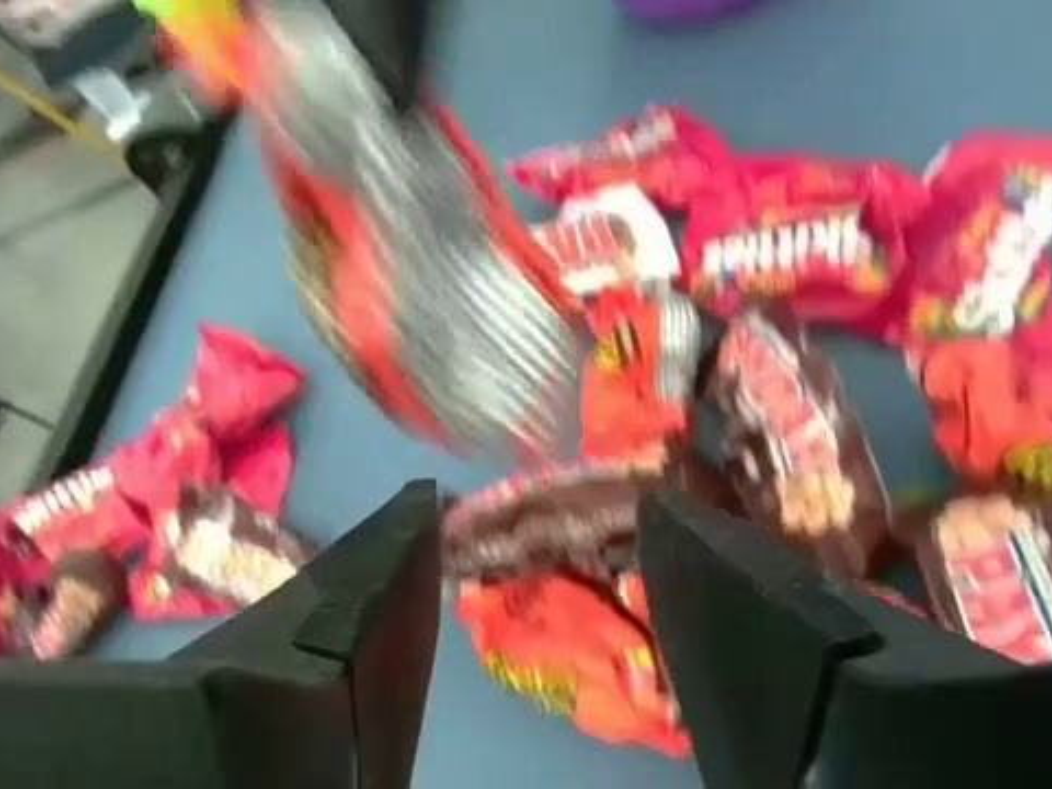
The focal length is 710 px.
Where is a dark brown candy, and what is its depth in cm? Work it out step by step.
Position in the image: (801, 463)
Edges: (732, 477), (857, 419)
Apparent size = sqrt((857 - 732)^2 + (477 - 419)^2) = 138 px
Physical size: about 3.5 cm
Depth = focal length * physical size / apparent size = 710 * 3.5 / 138 = 18.0 cm
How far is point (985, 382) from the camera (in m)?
0.163
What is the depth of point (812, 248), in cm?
21.8
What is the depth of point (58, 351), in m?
2.487
